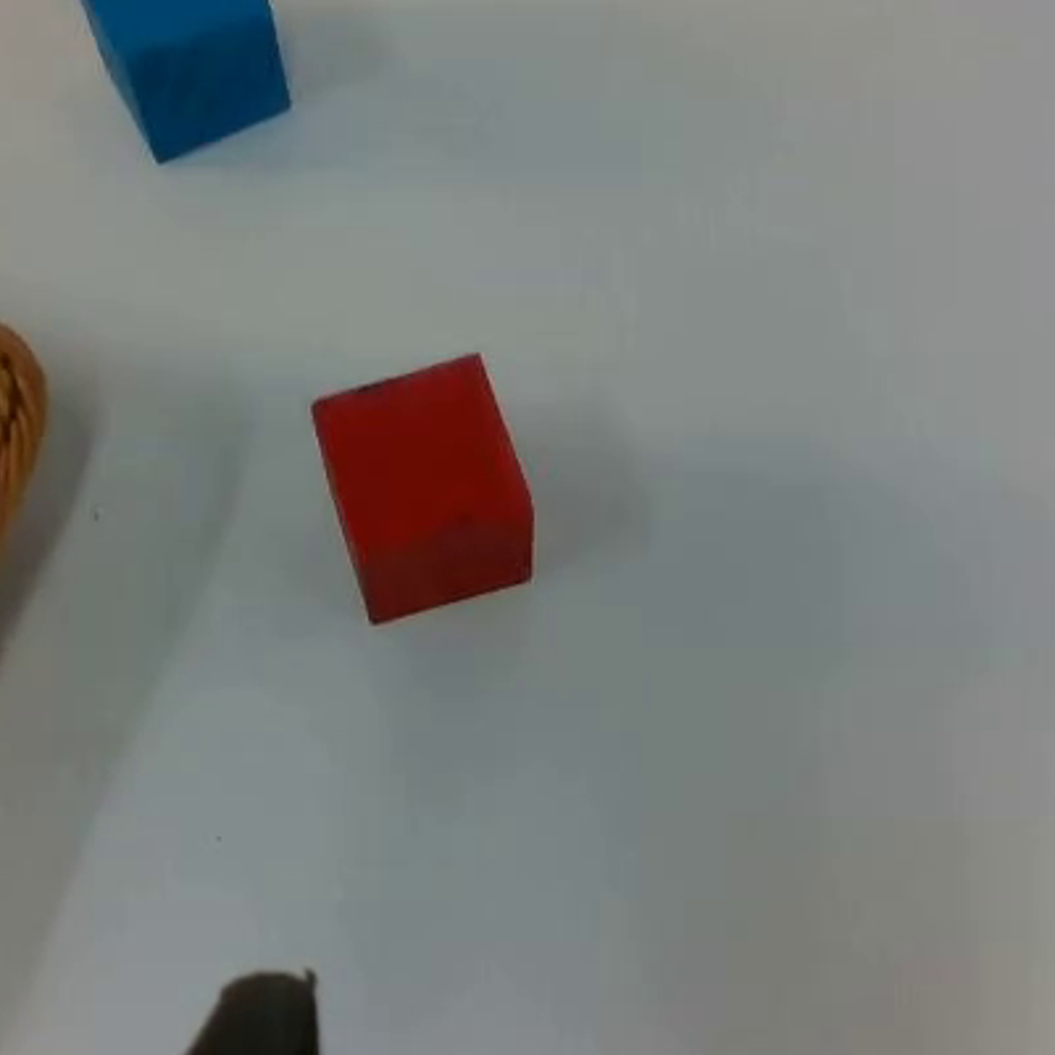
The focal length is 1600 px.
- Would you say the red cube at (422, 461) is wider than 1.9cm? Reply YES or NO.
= YES
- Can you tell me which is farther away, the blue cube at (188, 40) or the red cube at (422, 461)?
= blue cube
